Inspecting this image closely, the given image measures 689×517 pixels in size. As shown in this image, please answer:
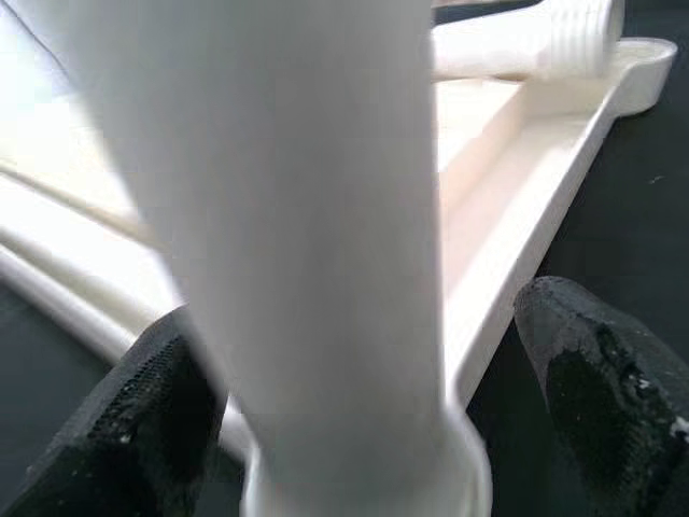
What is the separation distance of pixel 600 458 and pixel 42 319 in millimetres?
227

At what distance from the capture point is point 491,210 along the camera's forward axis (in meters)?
0.222

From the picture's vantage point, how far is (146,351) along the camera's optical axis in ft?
0.225

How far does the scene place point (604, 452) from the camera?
66mm

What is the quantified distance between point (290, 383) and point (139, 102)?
40 mm

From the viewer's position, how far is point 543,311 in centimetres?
8.5

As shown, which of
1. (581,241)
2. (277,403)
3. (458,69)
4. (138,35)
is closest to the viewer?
(138,35)

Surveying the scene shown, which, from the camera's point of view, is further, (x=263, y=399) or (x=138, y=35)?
(x=263, y=399)

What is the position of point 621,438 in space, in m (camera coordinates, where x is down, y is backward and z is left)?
(0.026, -0.062, -0.039)

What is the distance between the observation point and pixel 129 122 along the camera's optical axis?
1.88 inches

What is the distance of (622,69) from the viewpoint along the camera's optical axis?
0.896ft

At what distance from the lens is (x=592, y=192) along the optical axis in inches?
9.04

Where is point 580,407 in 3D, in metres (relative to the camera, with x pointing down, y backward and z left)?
(0.025, -0.071, -0.038)

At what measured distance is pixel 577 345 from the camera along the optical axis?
0.072 metres

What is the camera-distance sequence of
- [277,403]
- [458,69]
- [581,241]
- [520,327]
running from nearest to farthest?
[277,403] < [520,327] < [581,241] < [458,69]

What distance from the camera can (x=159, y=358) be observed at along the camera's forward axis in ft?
0.222

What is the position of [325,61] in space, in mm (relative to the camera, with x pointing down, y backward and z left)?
(-20, -45, 2)

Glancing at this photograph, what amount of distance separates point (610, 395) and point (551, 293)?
2.4 centimetres

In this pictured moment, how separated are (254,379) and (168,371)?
0.014 m

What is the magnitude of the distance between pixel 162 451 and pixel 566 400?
2.62 inches

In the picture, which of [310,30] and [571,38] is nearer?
[310,30]

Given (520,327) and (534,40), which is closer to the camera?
(520,327)
